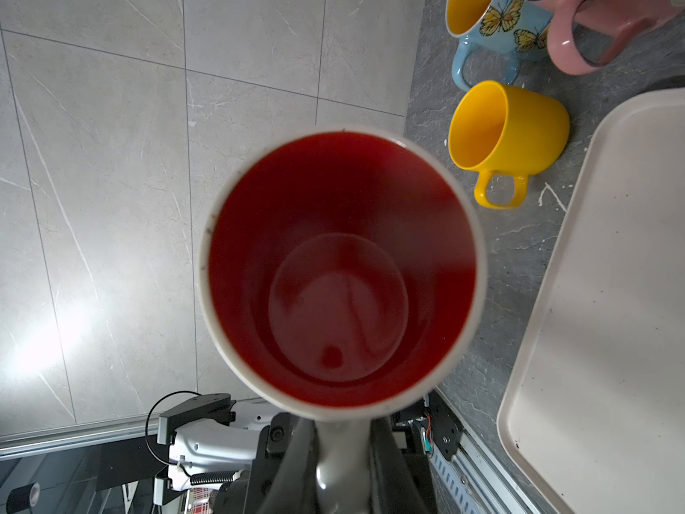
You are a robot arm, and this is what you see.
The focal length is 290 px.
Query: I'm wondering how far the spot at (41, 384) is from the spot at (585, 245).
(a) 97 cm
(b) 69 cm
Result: a
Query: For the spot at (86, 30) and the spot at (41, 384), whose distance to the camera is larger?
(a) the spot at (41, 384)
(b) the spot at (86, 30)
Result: a
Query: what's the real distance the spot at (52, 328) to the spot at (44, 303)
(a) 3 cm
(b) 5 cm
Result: b
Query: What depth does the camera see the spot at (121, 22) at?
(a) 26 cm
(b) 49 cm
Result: b
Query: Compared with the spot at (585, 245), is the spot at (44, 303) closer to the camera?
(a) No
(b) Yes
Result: a
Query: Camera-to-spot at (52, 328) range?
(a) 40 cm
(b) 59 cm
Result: b
